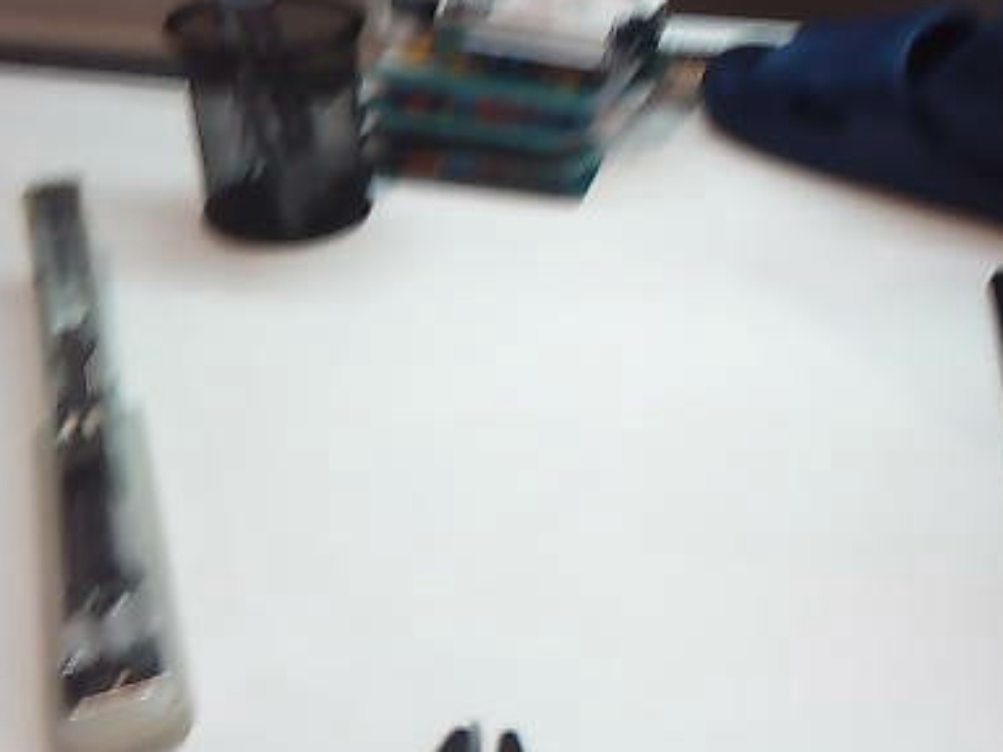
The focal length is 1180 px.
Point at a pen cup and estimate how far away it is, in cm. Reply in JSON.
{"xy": [270, 69], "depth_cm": 53.0}
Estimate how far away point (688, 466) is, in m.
0.43
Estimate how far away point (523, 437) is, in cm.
44.7
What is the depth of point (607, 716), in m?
0.34
